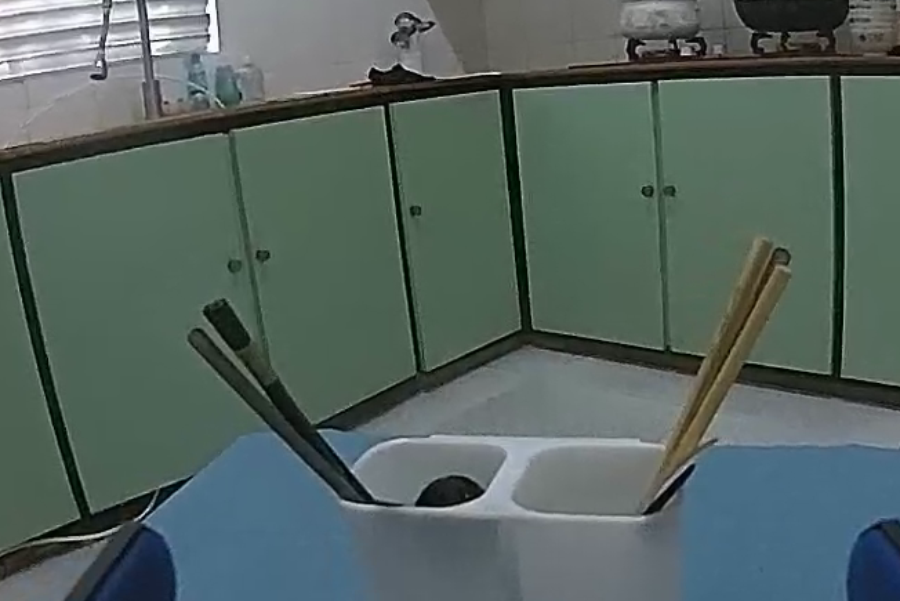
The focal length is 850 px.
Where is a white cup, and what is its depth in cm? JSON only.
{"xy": [597, 571], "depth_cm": 33.4}
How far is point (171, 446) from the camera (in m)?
1.620
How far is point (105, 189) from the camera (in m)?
1.452
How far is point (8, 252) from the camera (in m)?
1.325
